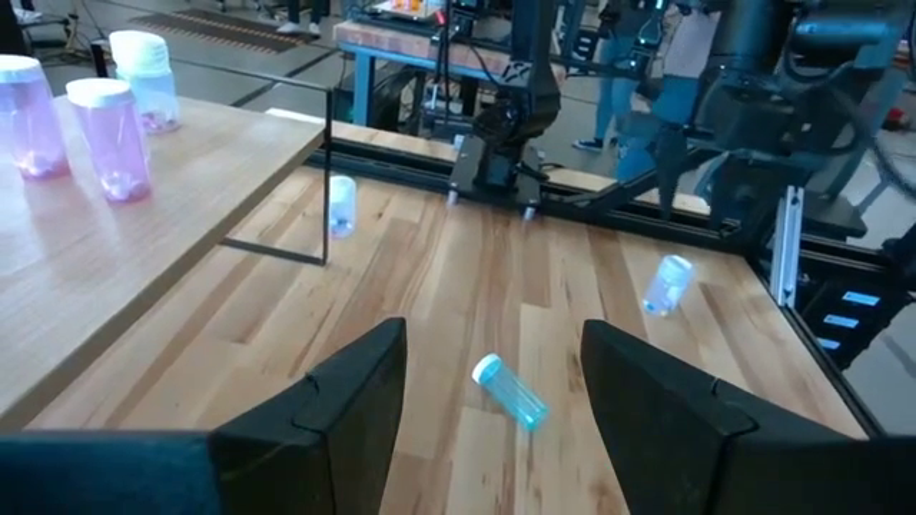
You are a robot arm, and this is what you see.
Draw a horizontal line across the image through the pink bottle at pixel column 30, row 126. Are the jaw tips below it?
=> yes
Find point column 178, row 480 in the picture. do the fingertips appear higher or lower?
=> higher
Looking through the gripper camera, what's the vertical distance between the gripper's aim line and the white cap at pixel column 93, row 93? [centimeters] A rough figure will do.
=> up: 6 centimeters
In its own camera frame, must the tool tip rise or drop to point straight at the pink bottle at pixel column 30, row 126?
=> up
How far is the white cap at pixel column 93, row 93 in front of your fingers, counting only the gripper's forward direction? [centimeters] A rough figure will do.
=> 14 centimeters
